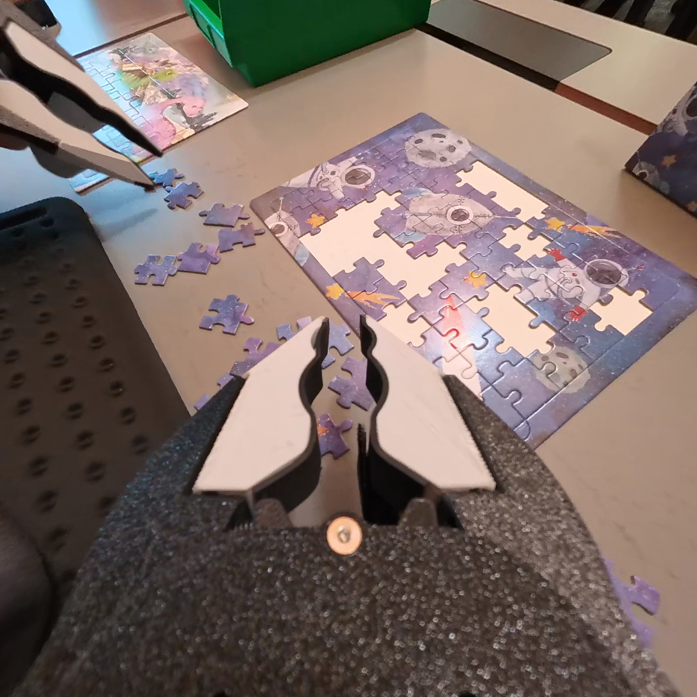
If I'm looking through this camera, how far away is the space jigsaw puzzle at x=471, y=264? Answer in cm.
22.8

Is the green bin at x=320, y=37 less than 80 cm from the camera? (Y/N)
Y

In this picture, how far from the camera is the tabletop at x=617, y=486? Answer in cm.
15.8

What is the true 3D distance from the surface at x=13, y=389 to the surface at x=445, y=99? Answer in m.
0.460

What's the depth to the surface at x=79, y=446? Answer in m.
0.167

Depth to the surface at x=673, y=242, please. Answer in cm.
22.2

